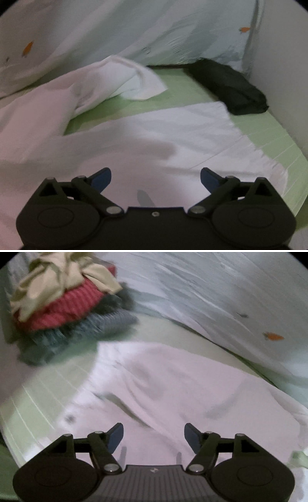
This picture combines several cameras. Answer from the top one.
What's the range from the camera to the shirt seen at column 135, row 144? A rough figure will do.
~27cm.
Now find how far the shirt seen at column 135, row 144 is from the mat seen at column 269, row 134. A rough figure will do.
~41cm.
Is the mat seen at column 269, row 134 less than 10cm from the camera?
No.
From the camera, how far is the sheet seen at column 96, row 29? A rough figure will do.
~32cm.
